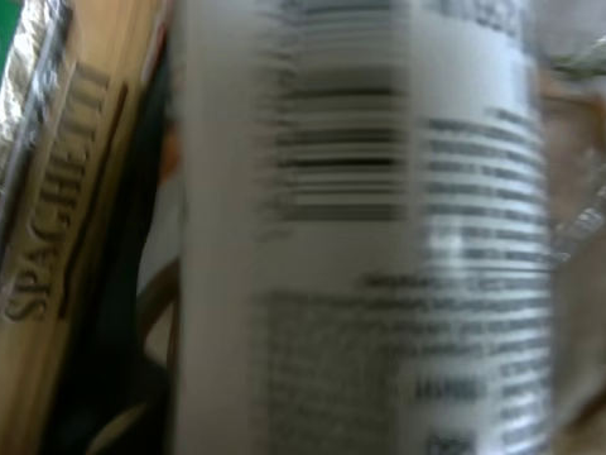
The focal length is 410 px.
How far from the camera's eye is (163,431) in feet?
0.202

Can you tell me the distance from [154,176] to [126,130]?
0.013 m

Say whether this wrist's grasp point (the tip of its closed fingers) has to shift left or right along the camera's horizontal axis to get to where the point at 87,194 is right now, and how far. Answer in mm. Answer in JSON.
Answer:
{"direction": "left", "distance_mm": 48}

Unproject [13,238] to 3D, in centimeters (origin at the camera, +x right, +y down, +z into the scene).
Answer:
(-5.8, 0.2, 8.3)

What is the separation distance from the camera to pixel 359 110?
0.054 metres

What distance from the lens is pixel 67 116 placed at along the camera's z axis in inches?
3.32

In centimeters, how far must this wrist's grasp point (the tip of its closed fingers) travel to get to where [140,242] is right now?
5.3

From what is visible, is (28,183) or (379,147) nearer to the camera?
(379,147)

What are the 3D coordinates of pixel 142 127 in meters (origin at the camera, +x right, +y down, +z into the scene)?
(-0.038, -0.024, 0.098)

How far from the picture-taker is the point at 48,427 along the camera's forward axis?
9.5cm

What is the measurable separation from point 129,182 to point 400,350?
0.076 m

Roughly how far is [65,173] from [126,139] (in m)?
0.016

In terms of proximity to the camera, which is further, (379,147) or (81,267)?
(81,267)

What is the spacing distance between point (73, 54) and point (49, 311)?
0.179 ft

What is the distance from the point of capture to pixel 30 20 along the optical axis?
0.078 m

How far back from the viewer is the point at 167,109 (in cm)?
10.2

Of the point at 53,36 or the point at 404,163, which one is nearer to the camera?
the point at 404,163

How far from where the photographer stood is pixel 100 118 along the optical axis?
3.51 inches

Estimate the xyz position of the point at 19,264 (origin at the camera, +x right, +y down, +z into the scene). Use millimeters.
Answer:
(-58, 8, 84)

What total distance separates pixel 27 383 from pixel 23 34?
0.072 metres

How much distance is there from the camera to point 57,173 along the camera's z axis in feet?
0.281

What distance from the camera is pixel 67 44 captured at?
0.082 meters

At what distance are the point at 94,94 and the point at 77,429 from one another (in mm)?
79

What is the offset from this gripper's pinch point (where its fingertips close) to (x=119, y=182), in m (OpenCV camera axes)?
(-0.044, -0.045, 0.001)
